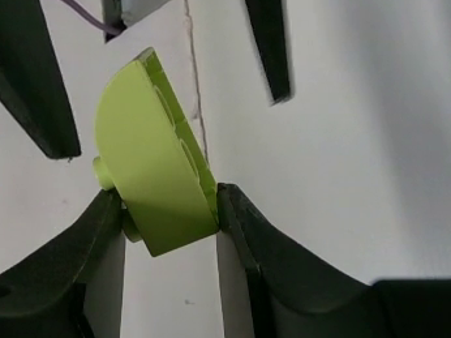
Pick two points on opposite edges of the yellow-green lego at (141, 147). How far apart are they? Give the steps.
Real span ≈ 4.6 cm
Opposite edges: (111, 80), (186, 245)
Span in pixels = √((186 - 111)² + (245 - 80)²) = 181 px
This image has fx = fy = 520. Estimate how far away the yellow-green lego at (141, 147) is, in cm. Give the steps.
Depth = focal length · real span / span in pixels = 520 · 4.6 / 181 = 13.2 cm
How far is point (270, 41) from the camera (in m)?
0.118
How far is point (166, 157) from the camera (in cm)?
12.6
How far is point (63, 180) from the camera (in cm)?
62.6
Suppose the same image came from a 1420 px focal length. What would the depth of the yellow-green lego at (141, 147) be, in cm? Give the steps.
Depth = focal length · real span / span in pixels = 1420 · 4.6 / 181 = 36.1 cm
